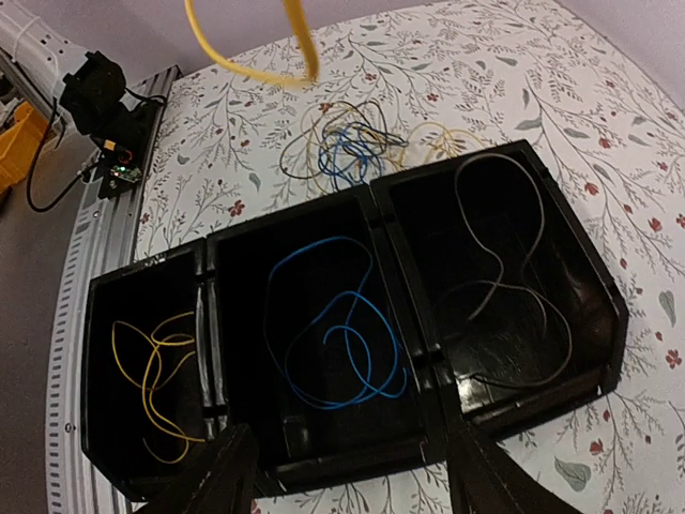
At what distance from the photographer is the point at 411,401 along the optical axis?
0.236 metres

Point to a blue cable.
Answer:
(343, 321)

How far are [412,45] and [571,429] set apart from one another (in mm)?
487

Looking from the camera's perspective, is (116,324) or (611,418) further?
(116,324)

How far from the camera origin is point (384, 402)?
0.786 ft

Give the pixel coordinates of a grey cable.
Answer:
(503,268)

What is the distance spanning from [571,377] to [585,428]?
2.44 inches

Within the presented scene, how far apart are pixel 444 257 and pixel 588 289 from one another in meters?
0.118

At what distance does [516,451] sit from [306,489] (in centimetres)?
14.2

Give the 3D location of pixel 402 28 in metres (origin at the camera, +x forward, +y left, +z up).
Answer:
(0.478, -0.090, 0.345)

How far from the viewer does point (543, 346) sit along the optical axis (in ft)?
0.752

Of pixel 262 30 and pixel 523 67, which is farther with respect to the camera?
pixel 262 30

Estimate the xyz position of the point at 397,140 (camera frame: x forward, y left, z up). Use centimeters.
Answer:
(36.0, -5.5, 11.7)

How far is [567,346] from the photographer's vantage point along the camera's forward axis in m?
0.216

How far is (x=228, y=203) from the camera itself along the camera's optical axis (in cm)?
36.6

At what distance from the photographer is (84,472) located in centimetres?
24.8

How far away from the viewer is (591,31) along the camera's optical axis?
411 mm

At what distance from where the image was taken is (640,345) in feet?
0.703

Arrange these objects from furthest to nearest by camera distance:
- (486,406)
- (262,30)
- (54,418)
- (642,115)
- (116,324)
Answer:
(262,30), (642,115), (54,418), (116,324), (486,406)
